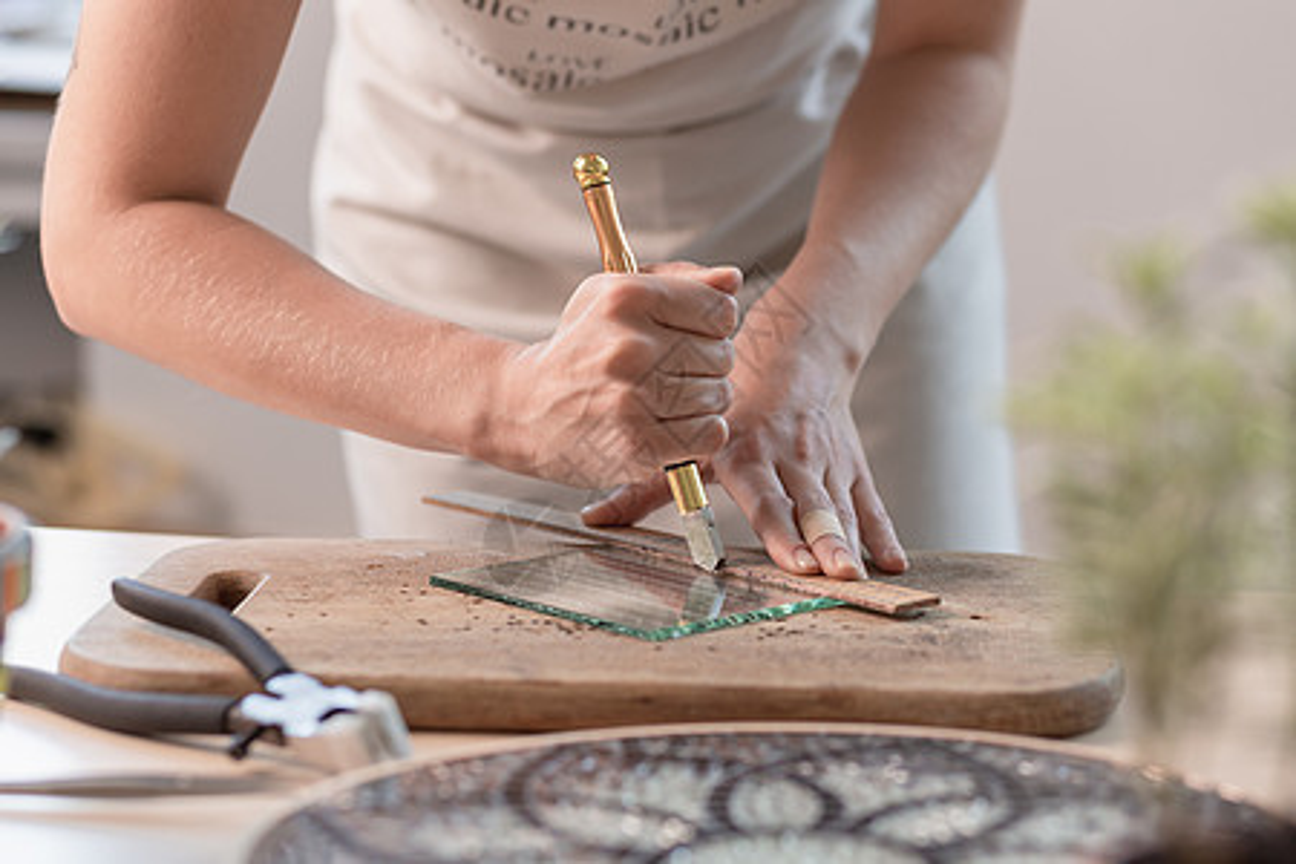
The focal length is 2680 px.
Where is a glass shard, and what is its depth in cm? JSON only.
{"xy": [629, 591], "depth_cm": 101.3}
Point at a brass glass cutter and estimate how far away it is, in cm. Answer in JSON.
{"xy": [626, 263], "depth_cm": 108.1}
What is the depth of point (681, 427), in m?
1.061
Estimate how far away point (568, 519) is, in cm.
113.0
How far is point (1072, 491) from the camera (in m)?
0.676
